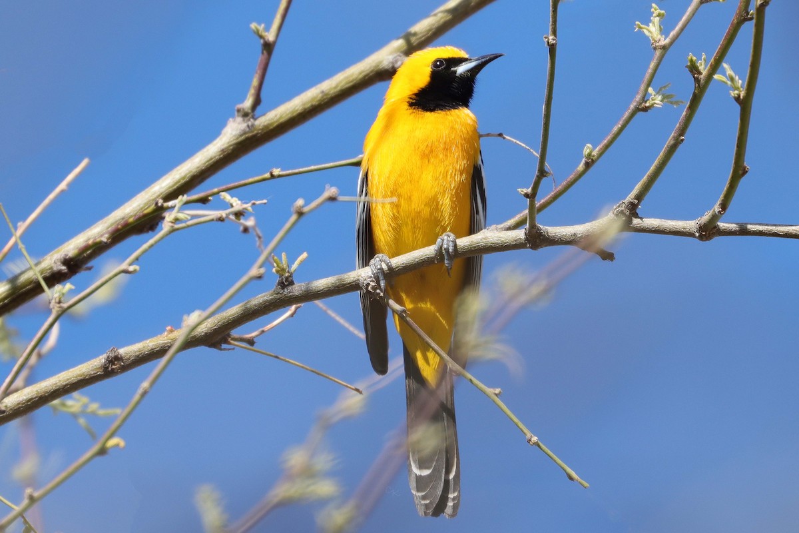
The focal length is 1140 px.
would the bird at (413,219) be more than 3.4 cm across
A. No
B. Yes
B

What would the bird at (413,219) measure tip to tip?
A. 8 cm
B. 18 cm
B

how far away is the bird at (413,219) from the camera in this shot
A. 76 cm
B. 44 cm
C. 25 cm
B

